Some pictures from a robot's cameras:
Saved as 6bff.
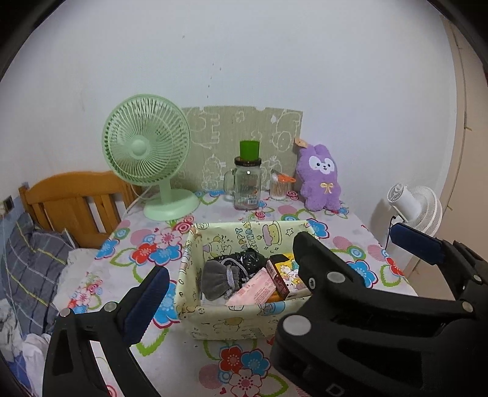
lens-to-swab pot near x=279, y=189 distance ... 57.3 cm
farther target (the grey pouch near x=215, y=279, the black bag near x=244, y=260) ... the black bag
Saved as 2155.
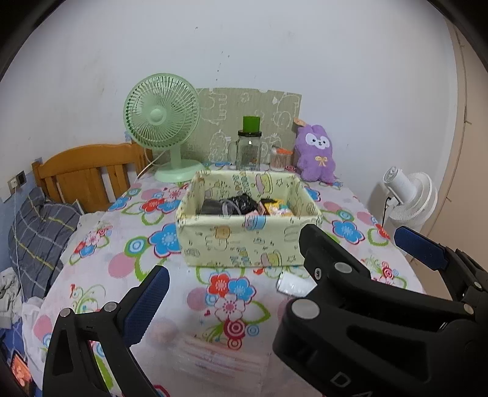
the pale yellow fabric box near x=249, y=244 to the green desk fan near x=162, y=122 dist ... 37.1 cm
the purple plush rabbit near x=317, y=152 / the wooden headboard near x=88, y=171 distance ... 97.3 cm
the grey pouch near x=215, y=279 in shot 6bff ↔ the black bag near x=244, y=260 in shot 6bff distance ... 6.2 cm
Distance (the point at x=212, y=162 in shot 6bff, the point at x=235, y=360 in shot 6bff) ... 55.0 cm
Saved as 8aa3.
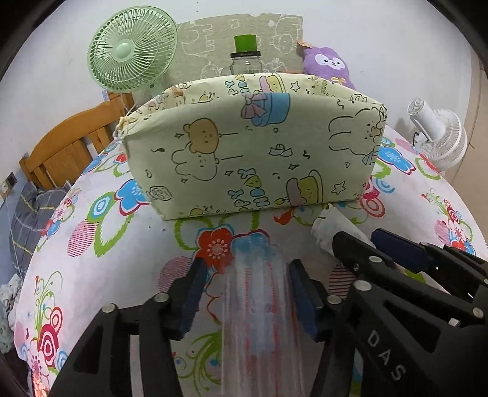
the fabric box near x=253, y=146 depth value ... 11.2 cm
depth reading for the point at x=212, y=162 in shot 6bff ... 59.5 cm
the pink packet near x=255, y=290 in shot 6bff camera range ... 24.9 cm
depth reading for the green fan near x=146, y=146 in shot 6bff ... 32.9 cm
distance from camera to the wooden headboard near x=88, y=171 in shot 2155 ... 63.4 cm
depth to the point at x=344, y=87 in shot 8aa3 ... 13.5 cm
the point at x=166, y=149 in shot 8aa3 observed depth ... 10.5 cm
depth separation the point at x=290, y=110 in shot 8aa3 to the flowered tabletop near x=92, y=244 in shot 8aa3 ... 5.8 cm
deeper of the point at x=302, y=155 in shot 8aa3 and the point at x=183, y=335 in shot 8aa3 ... the point at x=302, y=155 in shot 8aa3
